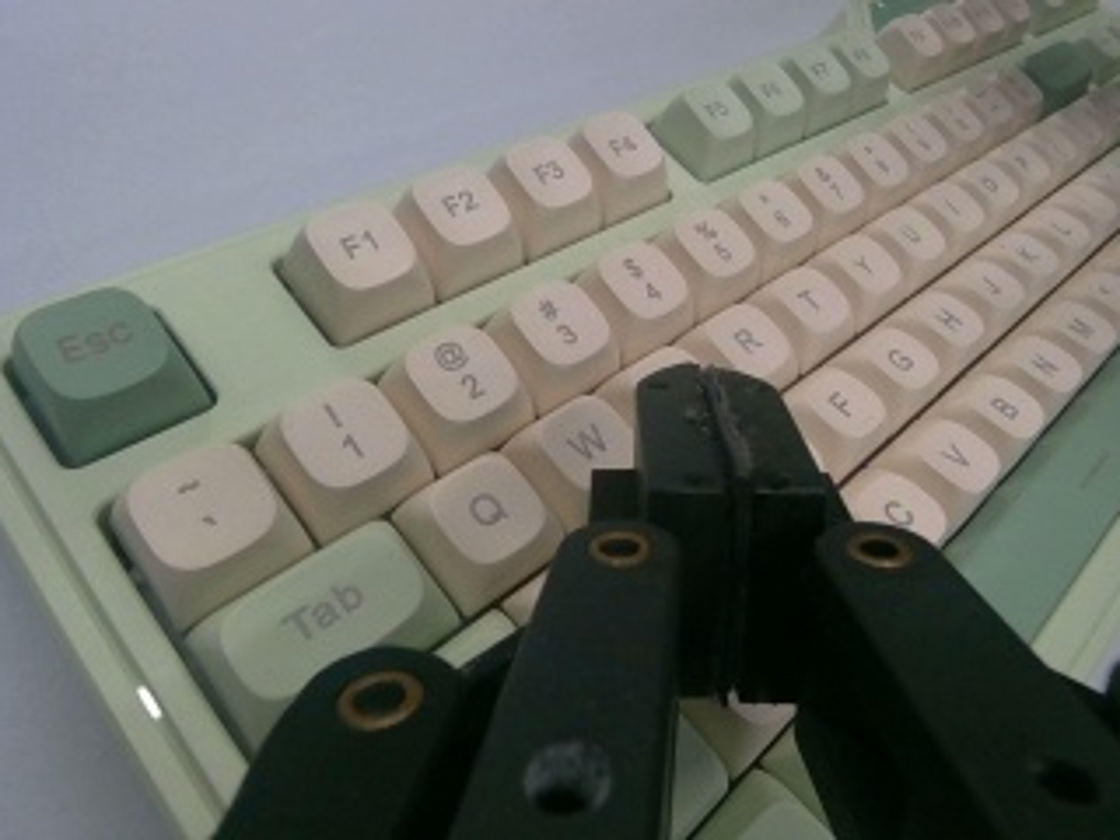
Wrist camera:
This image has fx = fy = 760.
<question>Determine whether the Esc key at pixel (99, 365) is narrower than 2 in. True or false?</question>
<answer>true</answer>
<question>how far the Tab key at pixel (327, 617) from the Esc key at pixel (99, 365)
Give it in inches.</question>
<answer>roughly 1.7 in</answer>
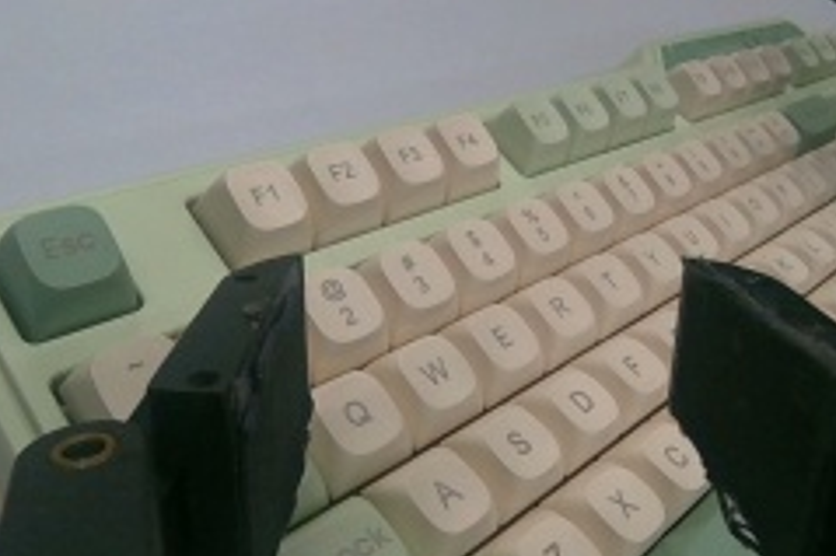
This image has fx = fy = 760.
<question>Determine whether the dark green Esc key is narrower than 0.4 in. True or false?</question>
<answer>false</answer>
